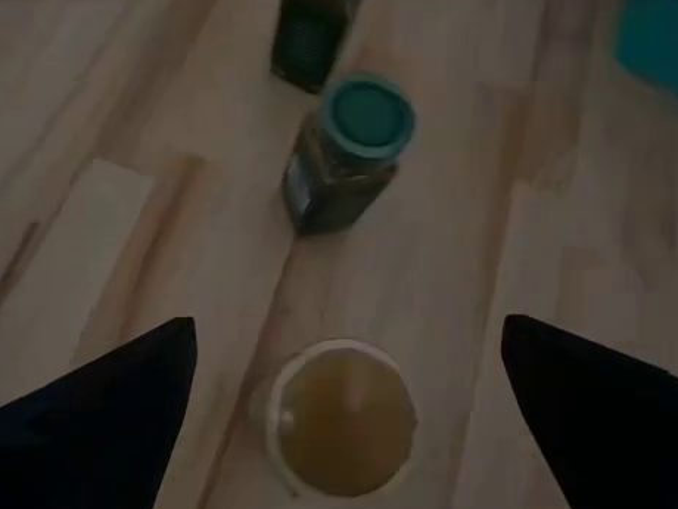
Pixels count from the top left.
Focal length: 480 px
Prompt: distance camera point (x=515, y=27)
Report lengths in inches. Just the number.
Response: 16.2

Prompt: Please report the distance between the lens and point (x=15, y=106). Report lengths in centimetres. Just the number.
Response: 28.1

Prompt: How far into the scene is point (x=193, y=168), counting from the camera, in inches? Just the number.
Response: 11.8

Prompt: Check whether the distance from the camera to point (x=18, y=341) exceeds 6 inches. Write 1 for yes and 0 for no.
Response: 1

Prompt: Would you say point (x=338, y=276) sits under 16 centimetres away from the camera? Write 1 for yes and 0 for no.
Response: 0

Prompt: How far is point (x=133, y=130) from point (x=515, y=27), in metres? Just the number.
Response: 0.322

